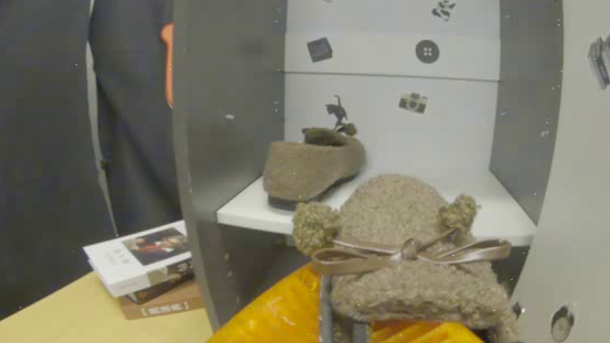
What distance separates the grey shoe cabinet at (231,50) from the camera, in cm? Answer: It's roughly 40.0 centimeters from the lens.
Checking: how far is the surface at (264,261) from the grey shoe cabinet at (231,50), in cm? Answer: Straight line: 39.6 centimeters.
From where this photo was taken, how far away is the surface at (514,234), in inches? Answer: The depth is 13.2 inches.
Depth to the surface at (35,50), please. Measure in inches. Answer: Depth: 29.0 inches.
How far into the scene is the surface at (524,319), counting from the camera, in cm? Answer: Looks like 30.6 centimeters.
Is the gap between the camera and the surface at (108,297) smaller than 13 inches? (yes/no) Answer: No.
